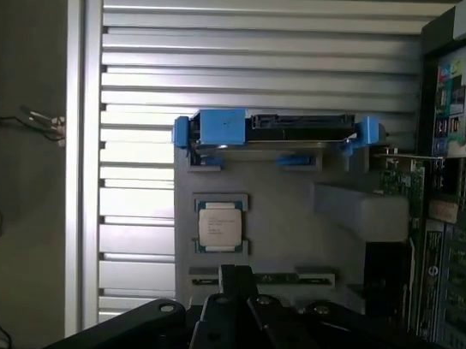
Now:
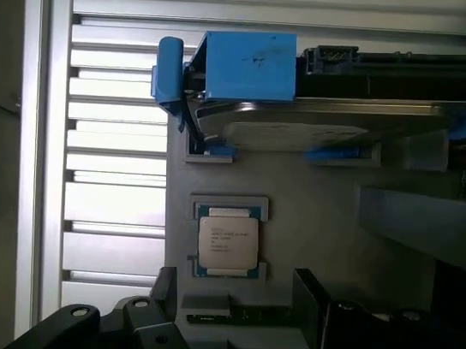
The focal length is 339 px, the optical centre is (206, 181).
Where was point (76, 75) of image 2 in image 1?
[105, 109]
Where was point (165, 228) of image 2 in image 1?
[174, 219]
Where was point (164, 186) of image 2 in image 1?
[173, 188]
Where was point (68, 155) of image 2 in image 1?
[101, 168]
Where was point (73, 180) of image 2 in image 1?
[104, 186]
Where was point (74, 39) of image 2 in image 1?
[103, 83]
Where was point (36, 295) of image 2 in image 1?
[80, 272]
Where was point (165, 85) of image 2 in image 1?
[179, 140]
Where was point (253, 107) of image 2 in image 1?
[226, 146]
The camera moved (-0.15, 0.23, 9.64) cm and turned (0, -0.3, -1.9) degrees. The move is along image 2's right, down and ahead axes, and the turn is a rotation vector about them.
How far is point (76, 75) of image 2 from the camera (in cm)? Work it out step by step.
Match in image 1: (105, 109)
Lens distortion: small
Without the rotation = (105, 109) rotated by (0, 0.3, 1.9) degrees = (109, 106)
Parallax in x = 109 - 76 = 33 px
Pixels from centre = 109 - 206 = -97 px
Depth = (focal length × move right - pixels from centre × move ahead) / parallax = (339 × (-0.15) - (-97) × 9.64) / 33 = (-50.85 - (-935.08)) / 33 = 884.23 / 33 = 26.8 cm
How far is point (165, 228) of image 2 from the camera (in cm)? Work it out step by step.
Match in image 1: (174, 219)
Lens distortion: small
Without the rotation = (174, 219) rotated by (0, 0.3, 1.9) degrees = (175, 218)
Parallax in x = 175 - 165 = 10 px
Pixels from centre = 175 - 206 = -31 px
Depth = (focal length × move right - pixels from centre × move ahead) / parallax = (339 × (-0.15) - (-31) × 9.64) / 10 = (-50.85 - (-298.84)) / 10 = 247.99 / 10 = 24.8 cm
